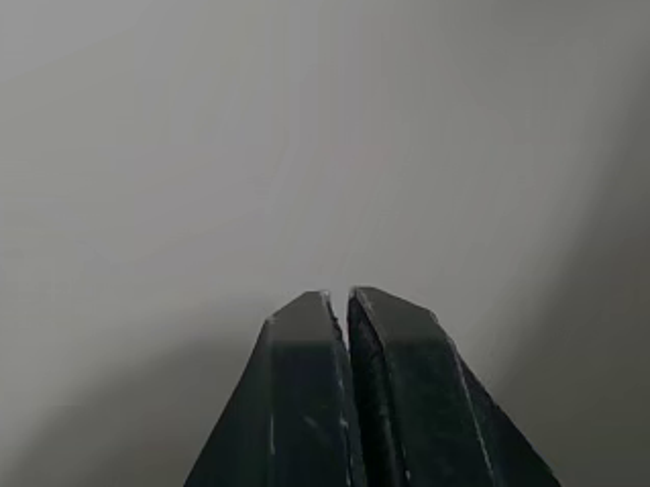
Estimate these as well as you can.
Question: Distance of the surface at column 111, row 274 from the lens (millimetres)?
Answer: 115 mm

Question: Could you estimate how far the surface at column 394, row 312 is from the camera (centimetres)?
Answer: 8.4 cm

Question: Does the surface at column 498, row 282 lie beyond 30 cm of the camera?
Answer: No

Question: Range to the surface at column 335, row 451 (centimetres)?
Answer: 6.7 cm

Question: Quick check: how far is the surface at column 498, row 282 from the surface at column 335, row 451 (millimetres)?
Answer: 60 mm

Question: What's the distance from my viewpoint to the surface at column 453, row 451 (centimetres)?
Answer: 6.6 cm

